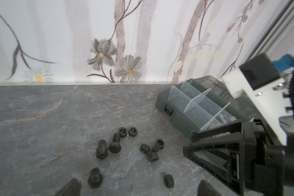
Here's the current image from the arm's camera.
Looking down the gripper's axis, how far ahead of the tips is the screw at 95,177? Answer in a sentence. For the fingertips to be even with the screw at 95,177, the arm must advance 8.6 centimetres.
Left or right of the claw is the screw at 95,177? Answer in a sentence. With respect to the fingers, the screw at 95,177 is located on the left.
